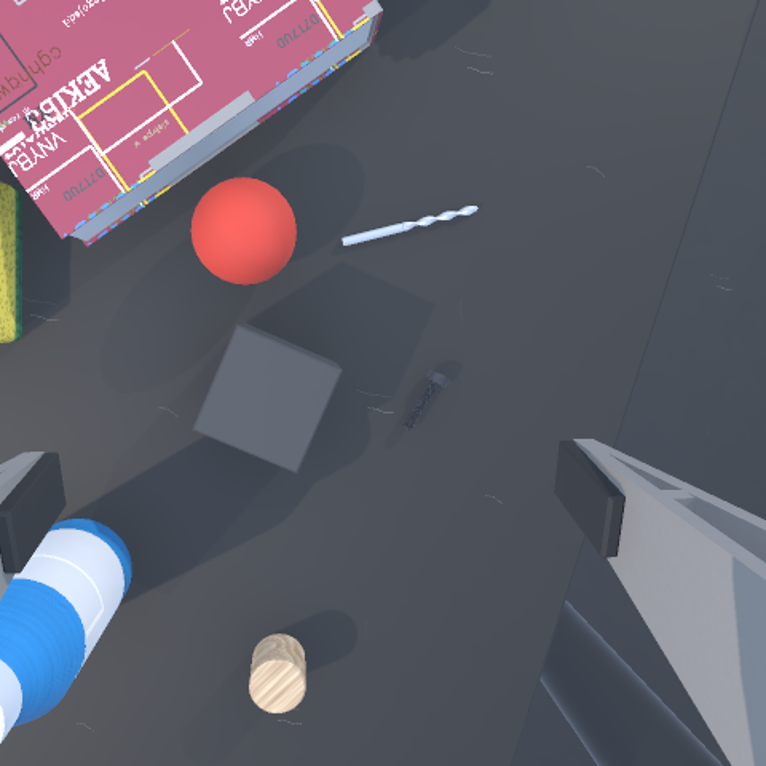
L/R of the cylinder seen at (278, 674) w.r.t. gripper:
left
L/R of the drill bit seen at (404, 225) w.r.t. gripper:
right
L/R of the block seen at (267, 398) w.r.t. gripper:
left
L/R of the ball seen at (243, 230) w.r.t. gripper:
left
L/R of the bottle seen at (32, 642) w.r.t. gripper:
left
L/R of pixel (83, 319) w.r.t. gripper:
left
